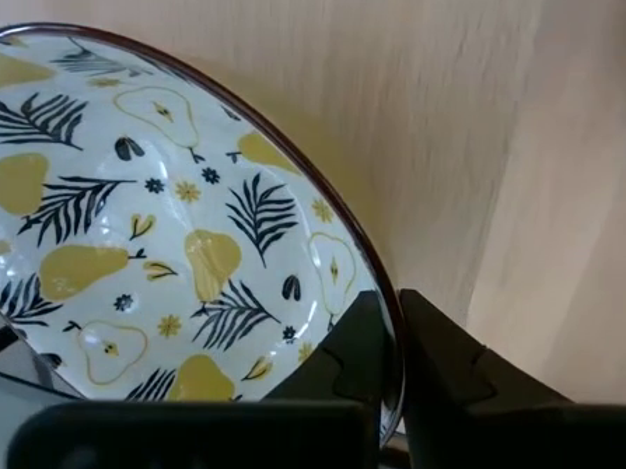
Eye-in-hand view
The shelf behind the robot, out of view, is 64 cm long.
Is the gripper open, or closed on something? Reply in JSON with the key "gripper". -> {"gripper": "closed on something"}
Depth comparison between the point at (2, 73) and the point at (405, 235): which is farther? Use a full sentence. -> Looking at the point at (2, 73) and the point at (405, 235), the one further back is the point at (405, 235).
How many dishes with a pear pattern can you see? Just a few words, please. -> Just one dish
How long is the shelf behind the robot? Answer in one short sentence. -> The shelf behind the robot is 64 cm long.
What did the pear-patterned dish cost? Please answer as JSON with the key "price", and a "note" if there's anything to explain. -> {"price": null, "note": "The photo can't show what the dish cost."}
